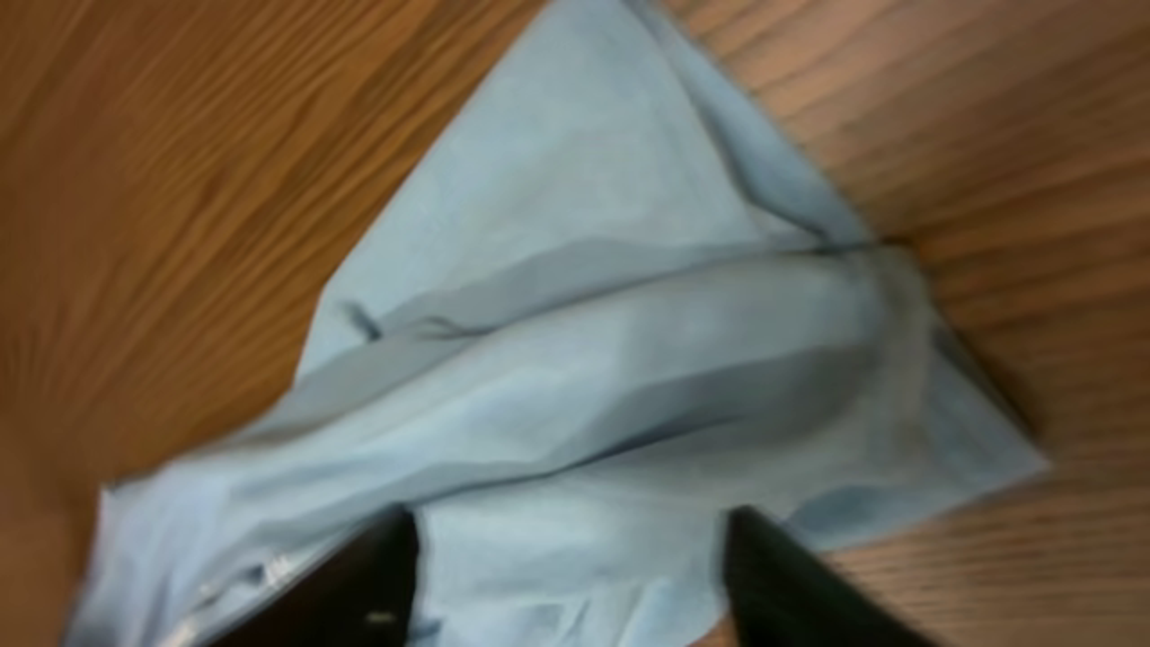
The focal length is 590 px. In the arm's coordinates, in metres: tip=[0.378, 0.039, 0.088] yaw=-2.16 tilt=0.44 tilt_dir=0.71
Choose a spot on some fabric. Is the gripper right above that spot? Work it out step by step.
Fabric: pixel (660, 358)
Going straight down, the gripper lands at: (687, 365)
Offset right in the picture ≈ -0.007 m
Offset up in the picture ≈ 0.001 m
Picture right, in the arm's axes = (cos(yaw), sin(yaw)) = (cos(-2.16), sin(-2.16)) = (-0.556, -0.831)
Picture up, in the arm's axes = (-sin(yaw), cos(yaw)) = (0.831, -0.556)
Move = offset right * picture right + offset up * picture up = -0.007 * (-0.556, -0.831) + 0.001 * (0.831, -0.556) = (0.005, 0.005) m
Goal = tip + move = (0.378, 0.039) + (0.005, 0.005) = (0.383, 0.044) m
Length of the move = sqrt(0.005^2 + 0.005^2) = 0.007 m
Lined up (within 0.02 m)? 0.007 < 0.02, so yes
